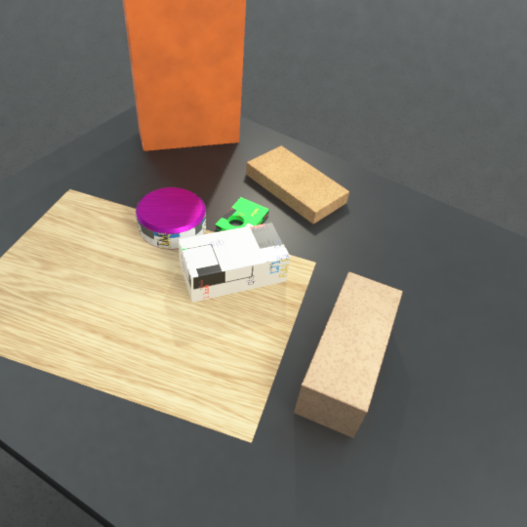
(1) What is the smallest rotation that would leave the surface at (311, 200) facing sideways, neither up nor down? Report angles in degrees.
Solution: 90 degrees
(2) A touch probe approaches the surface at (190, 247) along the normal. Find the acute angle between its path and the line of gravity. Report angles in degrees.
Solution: 0 degrees
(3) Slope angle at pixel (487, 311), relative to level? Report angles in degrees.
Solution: 0 degrees
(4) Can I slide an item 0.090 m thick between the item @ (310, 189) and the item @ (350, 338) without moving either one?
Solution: Yes
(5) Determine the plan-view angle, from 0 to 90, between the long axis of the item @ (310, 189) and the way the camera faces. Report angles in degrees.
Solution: 48 degrees
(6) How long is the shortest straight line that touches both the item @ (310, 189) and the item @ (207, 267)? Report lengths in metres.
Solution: 0.077 m
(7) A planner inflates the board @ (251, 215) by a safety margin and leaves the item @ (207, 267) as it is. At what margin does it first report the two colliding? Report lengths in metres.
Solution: 0.017 m
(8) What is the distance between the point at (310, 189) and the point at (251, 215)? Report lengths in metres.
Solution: 0.094 m
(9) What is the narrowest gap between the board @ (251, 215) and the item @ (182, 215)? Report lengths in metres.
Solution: 0.012 m
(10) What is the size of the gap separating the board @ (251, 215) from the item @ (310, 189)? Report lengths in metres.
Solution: 0.033 m
